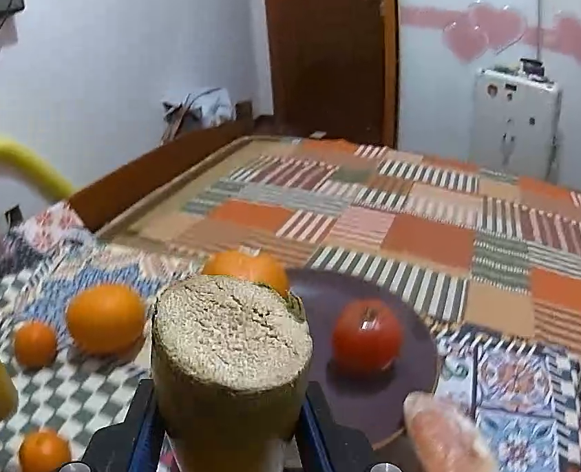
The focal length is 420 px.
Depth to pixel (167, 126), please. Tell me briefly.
Close to 1.99 m.
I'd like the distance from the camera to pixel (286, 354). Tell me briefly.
Around 0.09 m.
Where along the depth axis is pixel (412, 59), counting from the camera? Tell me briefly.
I'd estimate 1.91 m.
